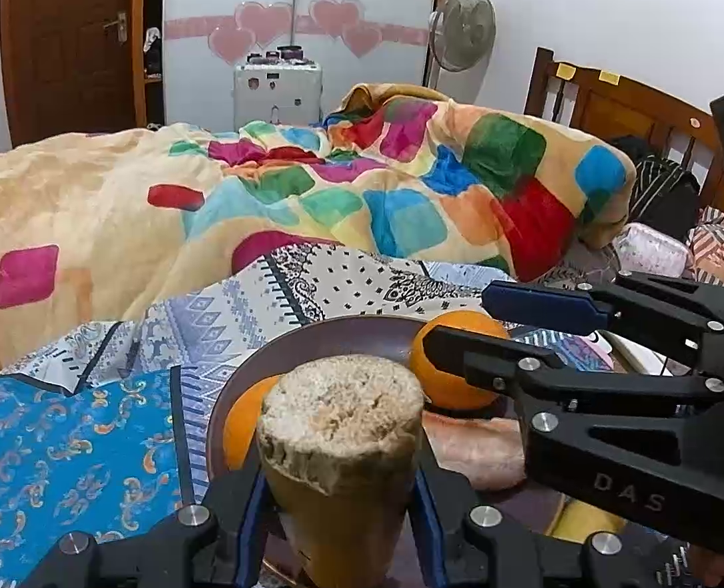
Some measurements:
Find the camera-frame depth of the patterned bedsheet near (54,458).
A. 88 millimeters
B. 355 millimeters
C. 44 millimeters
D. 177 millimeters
D
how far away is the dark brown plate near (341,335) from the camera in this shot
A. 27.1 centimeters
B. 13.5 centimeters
A
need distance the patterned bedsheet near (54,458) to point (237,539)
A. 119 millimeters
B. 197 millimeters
B
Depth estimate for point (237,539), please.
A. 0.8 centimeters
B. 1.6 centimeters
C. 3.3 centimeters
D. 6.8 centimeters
D
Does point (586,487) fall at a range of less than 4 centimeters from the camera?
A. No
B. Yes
A
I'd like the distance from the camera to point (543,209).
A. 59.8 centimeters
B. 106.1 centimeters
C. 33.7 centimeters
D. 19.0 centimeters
A
